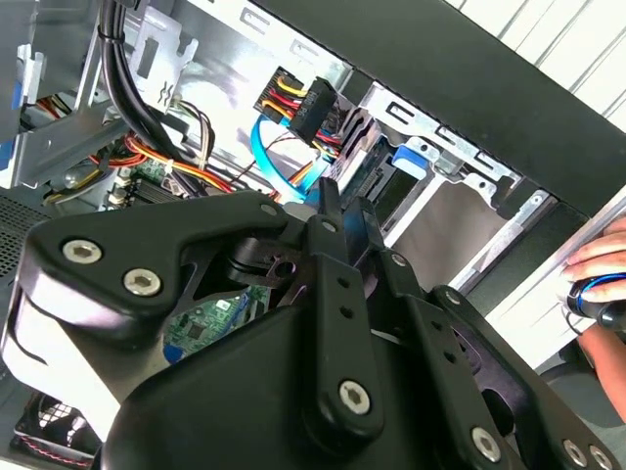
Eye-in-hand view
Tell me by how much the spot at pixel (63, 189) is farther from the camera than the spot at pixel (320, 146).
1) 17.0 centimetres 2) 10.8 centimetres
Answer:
2
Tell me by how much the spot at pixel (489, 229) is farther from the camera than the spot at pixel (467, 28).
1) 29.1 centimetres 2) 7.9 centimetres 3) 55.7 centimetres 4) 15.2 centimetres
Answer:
2
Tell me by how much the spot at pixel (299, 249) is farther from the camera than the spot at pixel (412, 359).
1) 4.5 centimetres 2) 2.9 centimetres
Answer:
2
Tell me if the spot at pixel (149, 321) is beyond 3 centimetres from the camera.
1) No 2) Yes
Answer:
2
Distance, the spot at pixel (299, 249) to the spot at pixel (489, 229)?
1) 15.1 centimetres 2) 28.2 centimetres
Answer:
1
